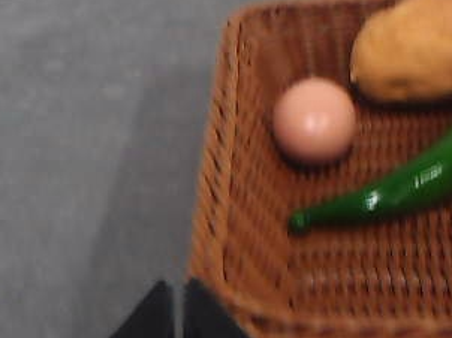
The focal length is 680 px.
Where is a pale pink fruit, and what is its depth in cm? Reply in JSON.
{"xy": [316, 118], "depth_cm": 33.9}
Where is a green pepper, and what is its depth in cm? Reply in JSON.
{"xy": [437, 163], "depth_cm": 31.0}
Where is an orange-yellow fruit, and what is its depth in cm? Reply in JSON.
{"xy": [433, 45], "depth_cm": 36.1}
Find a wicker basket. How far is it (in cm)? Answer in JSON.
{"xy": [246, 272], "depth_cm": 25.1}
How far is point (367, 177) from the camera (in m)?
0.350
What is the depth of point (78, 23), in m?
0.635
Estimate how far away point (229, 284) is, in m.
0.228
